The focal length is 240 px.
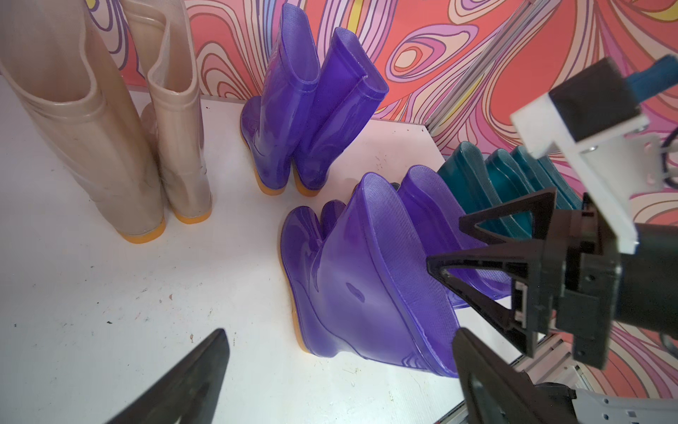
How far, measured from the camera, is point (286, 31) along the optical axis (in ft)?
1.006

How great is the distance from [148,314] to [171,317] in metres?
0.029

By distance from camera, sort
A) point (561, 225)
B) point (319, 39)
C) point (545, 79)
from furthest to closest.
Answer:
point (545, 79), point (319, 39), point (561, 225)

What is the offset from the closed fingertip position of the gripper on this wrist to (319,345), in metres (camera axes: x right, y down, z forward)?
(-0.030, 0.134, 0.246)

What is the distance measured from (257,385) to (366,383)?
17.4cm

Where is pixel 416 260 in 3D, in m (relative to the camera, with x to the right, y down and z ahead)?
(0.068, 0.044, 0.211)

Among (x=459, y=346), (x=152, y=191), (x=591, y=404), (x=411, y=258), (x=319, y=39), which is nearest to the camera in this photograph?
(x=459, y=346)

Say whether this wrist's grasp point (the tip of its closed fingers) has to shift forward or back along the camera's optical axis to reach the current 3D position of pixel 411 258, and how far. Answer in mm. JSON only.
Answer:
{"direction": "forward", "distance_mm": 115}

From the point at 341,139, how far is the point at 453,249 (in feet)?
0.805

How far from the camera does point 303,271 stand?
14.46 inches

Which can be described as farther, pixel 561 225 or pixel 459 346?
pixel 561 225

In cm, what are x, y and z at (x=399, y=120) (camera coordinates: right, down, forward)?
(22.0, -30.7, 88.2)

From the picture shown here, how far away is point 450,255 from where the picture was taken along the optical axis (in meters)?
0.179

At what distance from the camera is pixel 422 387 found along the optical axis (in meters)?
0.427

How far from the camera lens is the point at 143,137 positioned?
0.847 ft

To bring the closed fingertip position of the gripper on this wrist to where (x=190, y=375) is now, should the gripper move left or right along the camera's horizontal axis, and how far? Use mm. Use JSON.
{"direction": "left", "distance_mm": 45}

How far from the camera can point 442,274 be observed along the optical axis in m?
0.191

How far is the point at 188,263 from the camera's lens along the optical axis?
375 millimetres

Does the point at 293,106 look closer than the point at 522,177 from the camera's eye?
Yes

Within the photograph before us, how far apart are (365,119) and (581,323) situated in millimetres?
321

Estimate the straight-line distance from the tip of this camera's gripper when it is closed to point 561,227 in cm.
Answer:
15.7

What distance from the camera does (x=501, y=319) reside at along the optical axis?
16.0 centimetres

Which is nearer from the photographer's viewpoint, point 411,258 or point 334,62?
point 411,258

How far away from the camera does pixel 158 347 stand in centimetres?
31.5

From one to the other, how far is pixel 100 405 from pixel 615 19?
1084 millimetres

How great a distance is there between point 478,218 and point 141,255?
0.454m

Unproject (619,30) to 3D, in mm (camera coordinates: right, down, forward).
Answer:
(601, -359, 507)
